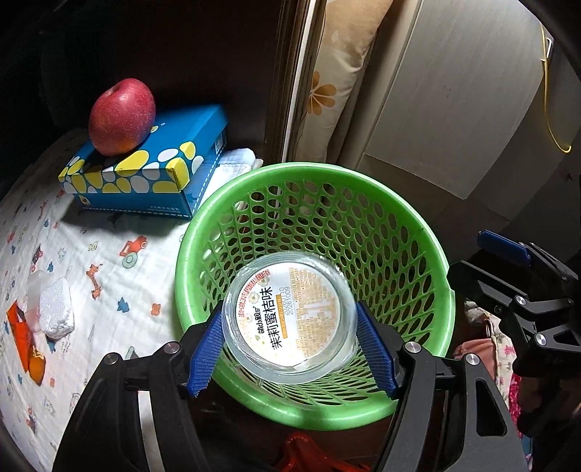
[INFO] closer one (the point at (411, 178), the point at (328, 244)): point at (328, 244)
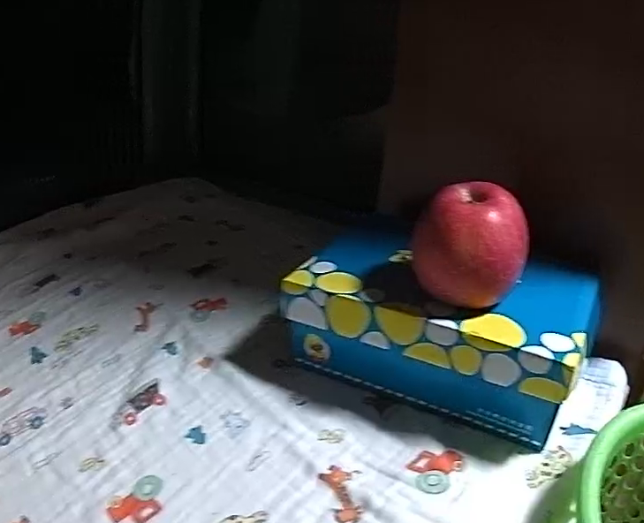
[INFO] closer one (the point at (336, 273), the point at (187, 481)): point at (187, 481)
